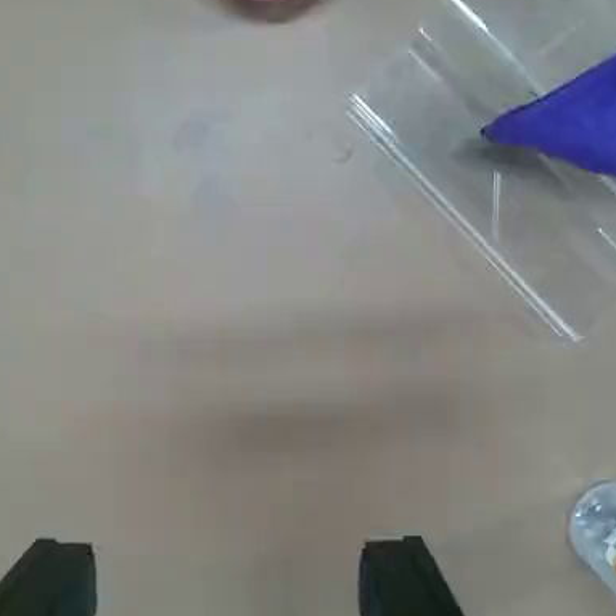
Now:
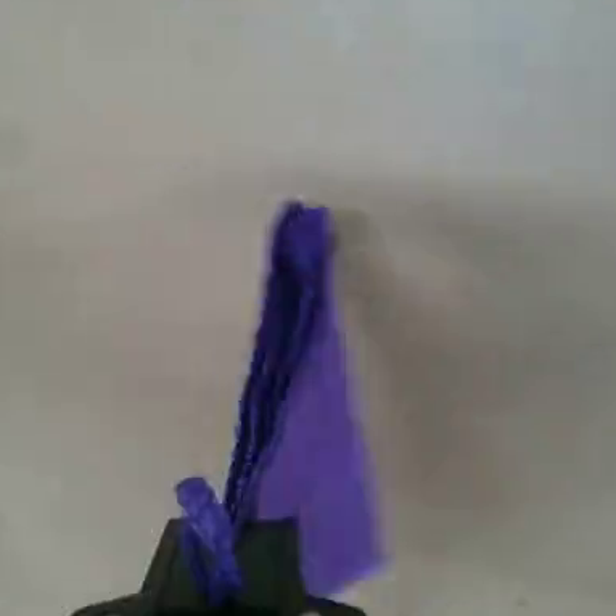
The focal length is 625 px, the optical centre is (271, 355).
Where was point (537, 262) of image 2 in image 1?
[281, 335]
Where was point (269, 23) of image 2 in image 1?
[52, 218]
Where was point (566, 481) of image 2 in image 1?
[359, 489]
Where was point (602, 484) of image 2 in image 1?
[384, 484]
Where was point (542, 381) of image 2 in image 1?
[315, 418]
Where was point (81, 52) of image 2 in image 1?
out of view
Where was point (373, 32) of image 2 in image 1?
[125, 210]
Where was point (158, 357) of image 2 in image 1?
[25, 480]
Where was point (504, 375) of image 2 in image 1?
[287, 421]
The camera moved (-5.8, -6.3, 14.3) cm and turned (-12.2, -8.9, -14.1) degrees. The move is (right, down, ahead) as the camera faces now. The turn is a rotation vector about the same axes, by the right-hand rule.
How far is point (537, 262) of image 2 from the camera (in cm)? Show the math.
Same point in image 1: (281, 335)
Lens distortion: small
With the camera's turn undone = (281, 335) rotated by (12.2, 8.9, 14.1) degrees = (402, 214)
Disparity in x = 402 - 537 = -135 px
Pixels from centre = 402 - 271 = 131 px
Depth = (focal length · move right - pixels from centre · move ahead) / disparity = (625 · (-5.8) - 131 · 14.3) / (-135) = (-3625 - 1873.3) / (-135) = -5498.3 / (-135) = 40.7 cm
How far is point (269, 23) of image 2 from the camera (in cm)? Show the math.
Same point in image 1: (52, 218)
Lens distortion: small
With the camera's turn undone = (52, 218) rotated by (12.2, 8.9, 14.1) degrees = (200, 38)
Disparity in x = 200 - 269 = -69 px
Pixels from centre = 200 - 271 = -71 px
Depth = (focal length · move right - pixels from centre · move ahead) / disparity = (625 · (-5.8) - (-71) · 14.3) / (-69) = (-3625 - (-1015.3)) / (-69) = -2609.7 / (-69) = 37.8 cm
